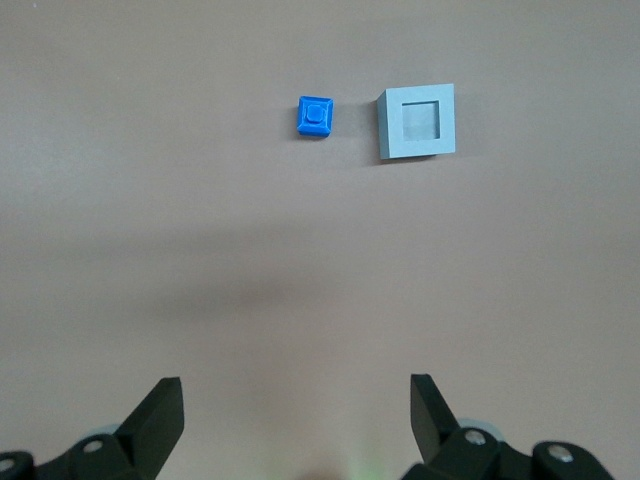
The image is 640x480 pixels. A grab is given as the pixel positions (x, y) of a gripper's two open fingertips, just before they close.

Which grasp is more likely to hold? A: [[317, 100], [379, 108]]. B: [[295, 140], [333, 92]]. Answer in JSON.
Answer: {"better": "B", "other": "finger_hits_object"}

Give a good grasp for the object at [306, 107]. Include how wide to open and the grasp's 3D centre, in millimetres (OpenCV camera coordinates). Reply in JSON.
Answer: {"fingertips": [[291, 114], [338, 120]], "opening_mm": 68, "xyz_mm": [-14, -177, 556]}

